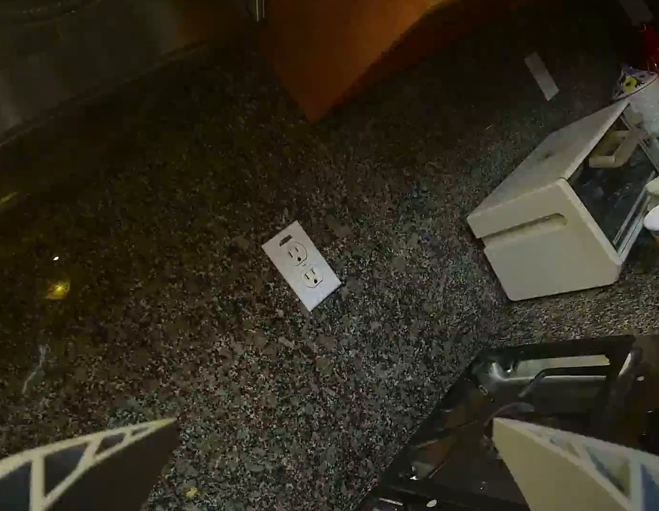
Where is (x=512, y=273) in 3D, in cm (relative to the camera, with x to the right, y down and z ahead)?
(32.0, 2.8, 79.5)

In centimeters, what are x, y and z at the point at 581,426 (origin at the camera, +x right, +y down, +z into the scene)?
(26.6, 17.6, 45.0)

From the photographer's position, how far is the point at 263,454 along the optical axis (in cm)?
56.4

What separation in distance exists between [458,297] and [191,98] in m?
0.518

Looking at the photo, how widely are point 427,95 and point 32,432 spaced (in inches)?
31.34

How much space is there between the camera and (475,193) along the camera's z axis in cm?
86.0

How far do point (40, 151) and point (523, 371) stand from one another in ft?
2.186

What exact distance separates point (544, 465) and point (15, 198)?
57.5 cm

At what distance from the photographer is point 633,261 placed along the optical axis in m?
0.688

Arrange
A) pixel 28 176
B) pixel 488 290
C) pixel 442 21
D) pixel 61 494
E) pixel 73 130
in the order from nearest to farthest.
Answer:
pixel 61 494 → pixel 28 176 → pixel 73 130 → pixel 442 21 → pixel 488 290

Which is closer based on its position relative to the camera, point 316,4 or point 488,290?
point 316,4

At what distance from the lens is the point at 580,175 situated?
0.677m

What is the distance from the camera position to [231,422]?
0.555 metres

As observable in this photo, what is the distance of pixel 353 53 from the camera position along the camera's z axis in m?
0.584

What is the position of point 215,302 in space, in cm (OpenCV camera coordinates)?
(-14.5, 5.8, 58.0)

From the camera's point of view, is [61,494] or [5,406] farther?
[5,406]

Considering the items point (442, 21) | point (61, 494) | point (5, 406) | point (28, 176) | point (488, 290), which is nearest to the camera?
point (61, 494)

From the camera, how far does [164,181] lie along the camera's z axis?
0.582m

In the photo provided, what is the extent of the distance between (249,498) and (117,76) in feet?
1.738

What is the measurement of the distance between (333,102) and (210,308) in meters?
0.330

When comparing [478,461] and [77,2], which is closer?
[77,2]

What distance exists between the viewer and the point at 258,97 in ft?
2.214

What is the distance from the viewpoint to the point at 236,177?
2.073 ft
